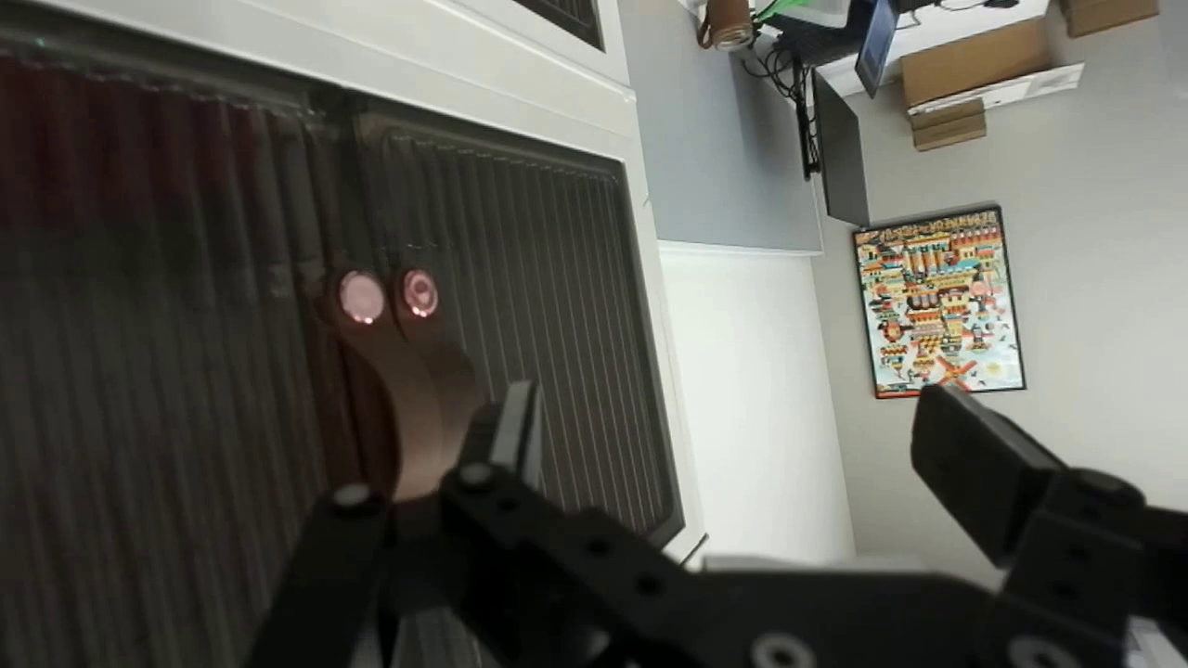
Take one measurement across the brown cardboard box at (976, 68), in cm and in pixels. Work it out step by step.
True span: about 15.2 cm
Opposite edges: (968, 38), (982, 86)
Span in pixels = sqrt((982 - 968)^2 + (86 - 38)^2) = 50 px
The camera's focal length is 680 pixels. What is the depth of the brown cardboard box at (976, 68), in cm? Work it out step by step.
Depth = focal length * true span / span in pixels = 680 * 15.2 / 50 = 206.7 cm
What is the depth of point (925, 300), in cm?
246.3
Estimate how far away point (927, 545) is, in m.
2.568
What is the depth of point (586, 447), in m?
0.313
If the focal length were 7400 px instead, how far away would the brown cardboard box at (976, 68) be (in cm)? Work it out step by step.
Depth = focal length * true span / span in pixels = 7400 * 15.2 / 50 = 2249.6 cm
